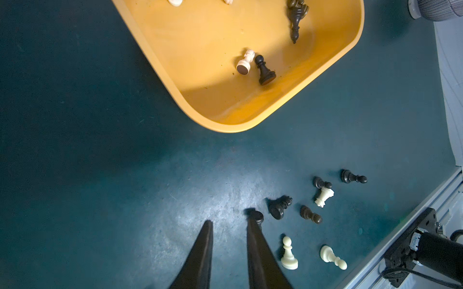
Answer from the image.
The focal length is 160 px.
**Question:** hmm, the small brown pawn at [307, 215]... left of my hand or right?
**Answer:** right

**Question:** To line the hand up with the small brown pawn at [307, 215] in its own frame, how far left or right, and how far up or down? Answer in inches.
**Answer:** right 4.3, then down 4.0

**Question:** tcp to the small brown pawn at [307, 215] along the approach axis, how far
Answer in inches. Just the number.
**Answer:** 3.8

